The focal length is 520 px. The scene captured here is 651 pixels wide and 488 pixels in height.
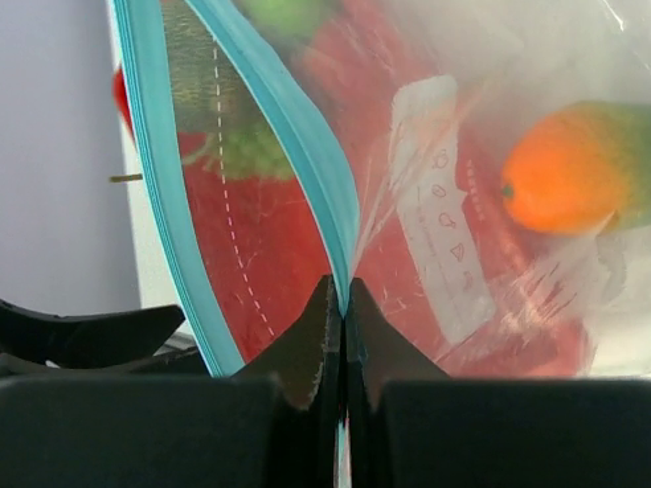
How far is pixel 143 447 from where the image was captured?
0.03 metres

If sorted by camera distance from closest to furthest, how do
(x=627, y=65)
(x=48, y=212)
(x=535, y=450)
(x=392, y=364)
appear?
1. (x=535, y=450)
2. (x=392, y=364)
3. (x=627, y=65)
4. (x=48, y=212)

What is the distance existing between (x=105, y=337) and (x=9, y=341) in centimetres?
5.5

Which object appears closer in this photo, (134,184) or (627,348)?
(627,348)

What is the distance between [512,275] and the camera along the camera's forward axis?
30.4cm

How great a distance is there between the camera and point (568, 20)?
0.30m

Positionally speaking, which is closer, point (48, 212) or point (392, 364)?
point (392, 364)

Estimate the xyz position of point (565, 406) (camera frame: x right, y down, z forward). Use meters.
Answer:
(0.016, 0.011, 0.033)

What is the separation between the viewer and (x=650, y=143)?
0.804 feet

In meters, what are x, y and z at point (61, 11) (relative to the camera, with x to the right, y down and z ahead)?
(-0.349, -0.308, 0.682)

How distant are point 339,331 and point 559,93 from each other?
0.26 m

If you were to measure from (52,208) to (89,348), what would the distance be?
0.41 m

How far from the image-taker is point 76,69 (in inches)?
27.61

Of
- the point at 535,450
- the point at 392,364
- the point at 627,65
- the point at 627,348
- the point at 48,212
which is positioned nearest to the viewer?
the point at 535,450

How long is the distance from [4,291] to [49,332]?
386 millimetres

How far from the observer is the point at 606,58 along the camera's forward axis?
28.8 cm

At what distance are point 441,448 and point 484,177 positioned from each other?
0.949 feet

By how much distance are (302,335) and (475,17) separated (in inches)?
11.75

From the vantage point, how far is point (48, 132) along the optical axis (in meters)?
0.68

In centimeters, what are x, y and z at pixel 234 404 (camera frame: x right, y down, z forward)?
(-0.6, 1.0, 3.5)

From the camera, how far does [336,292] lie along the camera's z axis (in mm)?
130

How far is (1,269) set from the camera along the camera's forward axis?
0.65 metres

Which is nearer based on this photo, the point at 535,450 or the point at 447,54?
the point at 535,450
